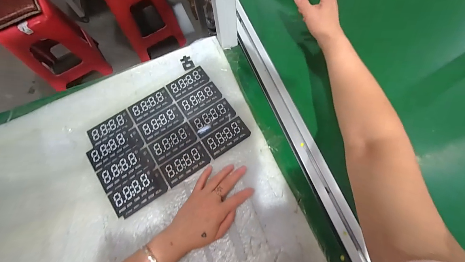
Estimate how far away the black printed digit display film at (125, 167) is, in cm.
40.1
